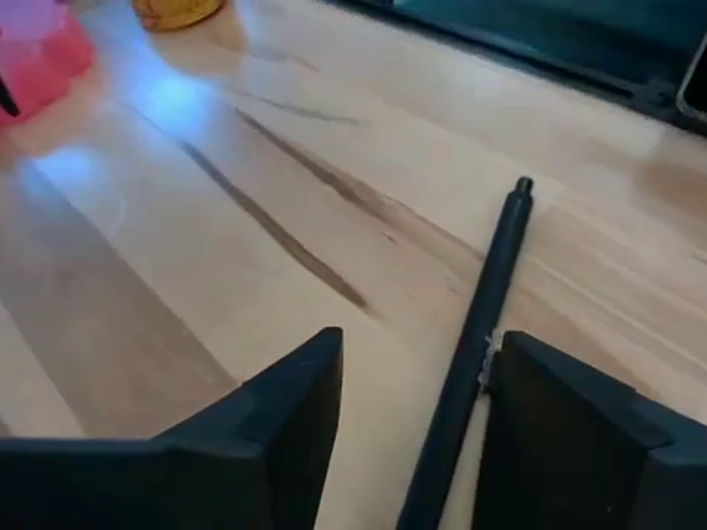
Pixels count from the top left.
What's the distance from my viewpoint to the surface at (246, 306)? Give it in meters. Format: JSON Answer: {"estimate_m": 0.174}
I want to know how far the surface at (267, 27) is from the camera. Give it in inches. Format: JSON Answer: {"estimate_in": 11.5}
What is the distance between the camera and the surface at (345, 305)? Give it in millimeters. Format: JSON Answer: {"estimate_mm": 166}
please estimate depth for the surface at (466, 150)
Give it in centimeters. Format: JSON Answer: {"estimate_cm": 19.9}
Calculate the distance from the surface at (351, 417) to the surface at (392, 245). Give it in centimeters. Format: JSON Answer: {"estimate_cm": 6.5}
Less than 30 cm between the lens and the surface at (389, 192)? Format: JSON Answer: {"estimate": true}
